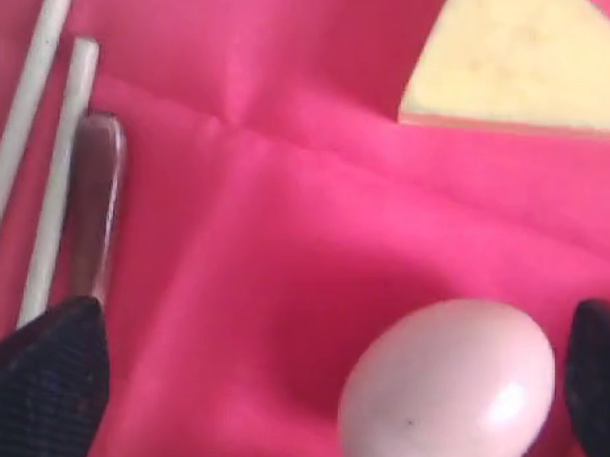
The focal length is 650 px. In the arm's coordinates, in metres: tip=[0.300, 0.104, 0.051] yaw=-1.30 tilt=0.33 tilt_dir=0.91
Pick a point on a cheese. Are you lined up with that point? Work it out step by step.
Cheese: pixel (548, 53)
Where the gripper would land: (381, 265)
Gap right in the image ~ 0.039 m
Gap up in the image ~ 0.057 m
Image right, in the arm's axes = (cos(yaw), sin(yaw)) = (cos(-1.30), sin(-1.30)) = (0.267, -0.964)
Image up, in the arm's axes = (-sin(yaw), cos(yaw)) = (0.964, 0.267)
Move = gap right * image right + gap up * image up = 0.039 * (0.267, -0.964) + 0.057 * (0.964, 0.267) = (0.065, -0.022) m
Target = tip + move = (0.300, 0.104) + (0.065, -0.022) = (0.365, 0.082) m
Distance to move = sqrt(0.065**2 + (-0.022)**2) = 0.069 m
Lined up (within 0.02 m)? 0.069 >= 0.02, so no
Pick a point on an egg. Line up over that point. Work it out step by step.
Egg: pixel (447, 394)
Where the gripper would land: (381, 265)
Gap right in the image ~ 0.020 m
Gap up in the image ~ -0.018 m
Image right, in the arm's axes = (cos(yaw), sin(yaw)) = (cos(-1.30), sin(-1.30)) = (0.267, -0.964)
Image up, in the arm's axes = (-sin(yaw), cos(yaw)) = (0.964, 0.267)
Move = gap right * image right + gap up * image up = 0.020 * (0.267, -0.964) + (-0.018) * (0.964, 0.267) = (-0.012, -0.024) m
Target = tip + move = (0.300, 0.104) + (-0.012, -0.024) = (0.288, 0.080) m
Distance to move = sqrt((-0.012)**2 + (-0.024)**2) = 0.027 m
Lined up before the move (within 0.02 m)? 0.027 >= 0.02, so no
